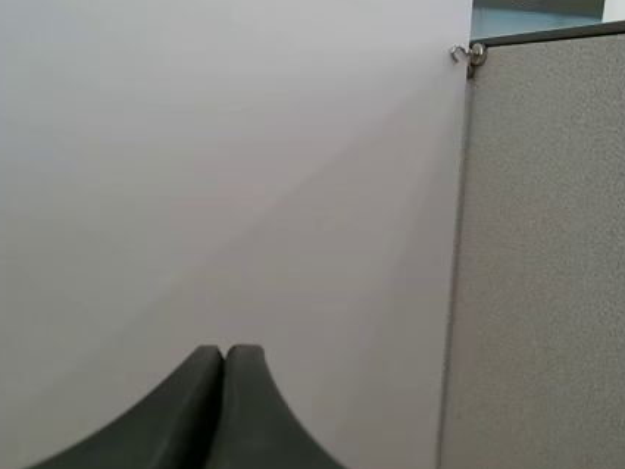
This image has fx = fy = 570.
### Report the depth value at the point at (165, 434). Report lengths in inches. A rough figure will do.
About 3 in from the camera.

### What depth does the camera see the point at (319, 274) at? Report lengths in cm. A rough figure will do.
It's roughly 55 cm from the lens.

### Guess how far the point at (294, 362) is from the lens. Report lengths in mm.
Approximately 565 mm.

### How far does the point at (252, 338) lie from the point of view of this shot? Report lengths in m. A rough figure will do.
It's about 0.54 m away.

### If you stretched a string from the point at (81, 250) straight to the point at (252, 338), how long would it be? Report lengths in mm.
It comes to 176 mm.

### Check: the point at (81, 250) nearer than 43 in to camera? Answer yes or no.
yes

